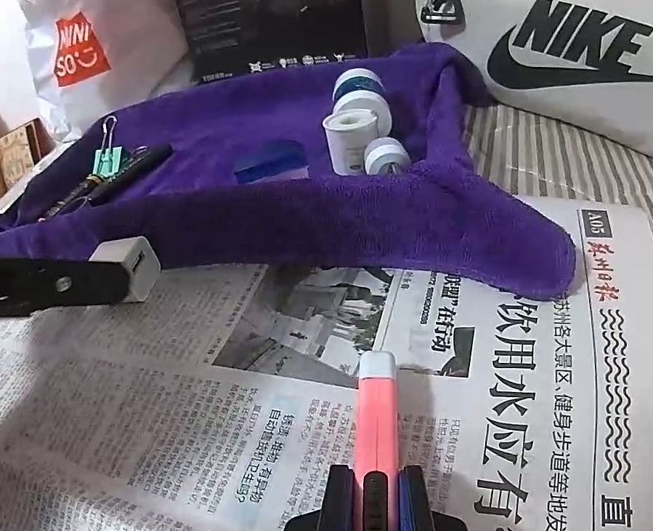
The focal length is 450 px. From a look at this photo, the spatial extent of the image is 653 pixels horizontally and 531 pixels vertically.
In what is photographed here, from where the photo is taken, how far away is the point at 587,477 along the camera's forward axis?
0.336 feet

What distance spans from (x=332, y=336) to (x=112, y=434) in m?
0.10

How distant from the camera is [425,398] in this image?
0.14 meters

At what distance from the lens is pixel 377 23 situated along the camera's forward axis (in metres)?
0.44

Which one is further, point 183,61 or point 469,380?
point 183,61

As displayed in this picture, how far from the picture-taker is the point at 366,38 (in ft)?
1.36

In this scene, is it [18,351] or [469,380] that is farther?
[18,351]

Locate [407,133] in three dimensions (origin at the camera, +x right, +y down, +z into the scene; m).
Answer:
(0.049, -0.087, 0.279)

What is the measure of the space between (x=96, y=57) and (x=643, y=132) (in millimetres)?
516

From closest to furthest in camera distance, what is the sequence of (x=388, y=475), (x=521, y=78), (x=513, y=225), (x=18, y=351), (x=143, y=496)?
1. (x=388, y=475)
2. (x=143, y=496)
3. (x=513, y=225)
4. (x=18, y=351)
5. (x=521, y=78)

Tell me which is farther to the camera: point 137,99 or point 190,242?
point 137,99

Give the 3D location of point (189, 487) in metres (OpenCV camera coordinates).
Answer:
(-0.047, 0.069, 0.127)

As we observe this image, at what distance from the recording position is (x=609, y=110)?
24.3 cm

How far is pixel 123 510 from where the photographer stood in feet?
0.41

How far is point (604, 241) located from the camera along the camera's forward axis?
170 mm

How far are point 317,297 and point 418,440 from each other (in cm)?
7.9

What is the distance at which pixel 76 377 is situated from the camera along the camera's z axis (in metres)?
0.18

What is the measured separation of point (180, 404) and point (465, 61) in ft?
0.95

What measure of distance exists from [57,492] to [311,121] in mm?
288

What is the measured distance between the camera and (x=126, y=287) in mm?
188

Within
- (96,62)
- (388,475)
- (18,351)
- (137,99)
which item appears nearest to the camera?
(388,475)

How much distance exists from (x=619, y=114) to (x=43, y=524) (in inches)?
14.75

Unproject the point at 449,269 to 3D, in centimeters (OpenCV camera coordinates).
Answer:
(5.0, 0.1, 17.7)
